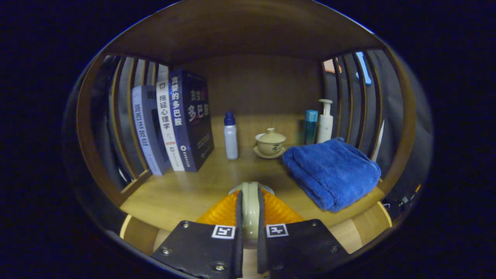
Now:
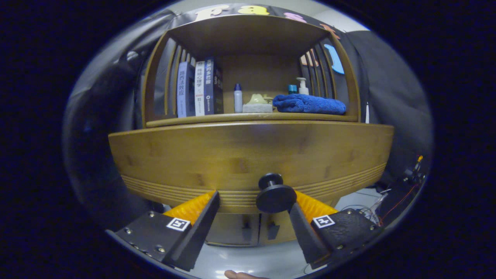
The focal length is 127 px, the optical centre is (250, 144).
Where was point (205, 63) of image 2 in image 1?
[169, 85]
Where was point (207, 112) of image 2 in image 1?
[187, 168]
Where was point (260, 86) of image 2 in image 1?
[265, 106]
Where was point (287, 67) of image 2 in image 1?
[304, 76]
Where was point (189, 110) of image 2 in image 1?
[163, 161]
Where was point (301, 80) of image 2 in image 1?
[326, 103]
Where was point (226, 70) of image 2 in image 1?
[212, 82]
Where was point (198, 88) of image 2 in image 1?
[167, 132]
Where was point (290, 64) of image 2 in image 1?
[308, 70]
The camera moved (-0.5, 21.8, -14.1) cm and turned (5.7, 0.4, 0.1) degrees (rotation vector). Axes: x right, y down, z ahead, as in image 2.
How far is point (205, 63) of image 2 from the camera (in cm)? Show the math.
Match in image 1: (169, 85)
Lens distortion: too large to triangulate
Depth by eye ≈ 35.1 cm
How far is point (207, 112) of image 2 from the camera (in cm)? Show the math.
Match in image 1: (187, 168)
Lens distortion: too large to triangulate
Depth by eye ≈ 40.6 cm
